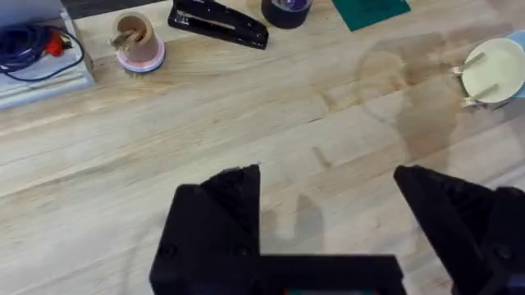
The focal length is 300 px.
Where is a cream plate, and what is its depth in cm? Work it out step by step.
Pixel: (496, 73)
Edge pixels: (493, 39), (493, 102)
Apparent span = 102 - 39 = 63 px
Real span ≈ 11.4 cm
Depth = focal length * real span / apparent span = 300 * 11.4 / 63 = 54.3 cm
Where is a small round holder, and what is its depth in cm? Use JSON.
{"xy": [138, 43], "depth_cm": 45.2}
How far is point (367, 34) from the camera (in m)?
0.614
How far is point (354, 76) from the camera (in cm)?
58.1
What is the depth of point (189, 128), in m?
0.501
